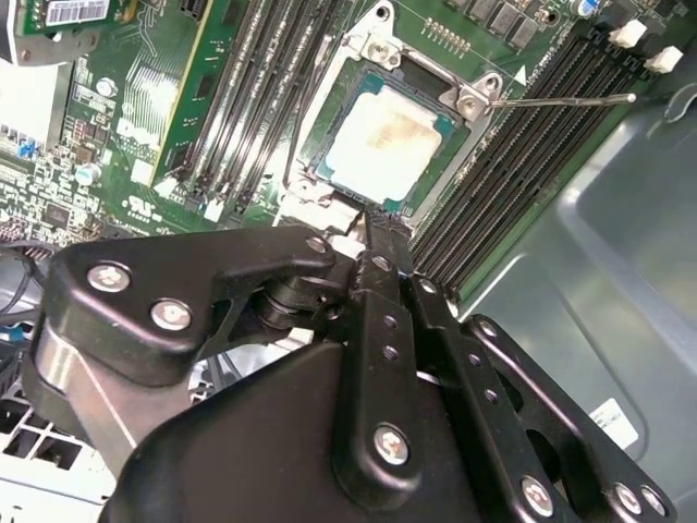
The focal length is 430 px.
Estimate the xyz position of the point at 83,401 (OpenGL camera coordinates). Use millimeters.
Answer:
(-41, -22, -66)

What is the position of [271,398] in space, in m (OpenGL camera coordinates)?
(-0.012, -0.022, -0.068)

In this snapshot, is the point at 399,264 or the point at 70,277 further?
the point at 399,264

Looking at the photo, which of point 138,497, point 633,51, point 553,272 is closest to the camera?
point 138,497

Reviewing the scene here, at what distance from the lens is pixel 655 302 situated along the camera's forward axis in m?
0.151

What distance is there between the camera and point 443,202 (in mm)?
219

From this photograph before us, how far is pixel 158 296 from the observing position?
0.233 feet

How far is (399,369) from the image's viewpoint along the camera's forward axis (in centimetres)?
7.9

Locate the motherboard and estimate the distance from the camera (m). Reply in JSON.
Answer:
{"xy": [131, 98], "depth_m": 0.192}

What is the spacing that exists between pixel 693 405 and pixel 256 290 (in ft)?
0.430

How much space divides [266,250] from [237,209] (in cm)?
11.6

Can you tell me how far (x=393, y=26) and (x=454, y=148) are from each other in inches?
2.39

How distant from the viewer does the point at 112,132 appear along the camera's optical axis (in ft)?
0.658

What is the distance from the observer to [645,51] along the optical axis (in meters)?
0.165

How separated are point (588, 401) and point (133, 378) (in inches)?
6.11

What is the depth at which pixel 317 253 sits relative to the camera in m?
0.111

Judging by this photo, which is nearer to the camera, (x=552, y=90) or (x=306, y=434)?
(x=306, y=434)

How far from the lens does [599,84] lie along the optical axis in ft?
0.607
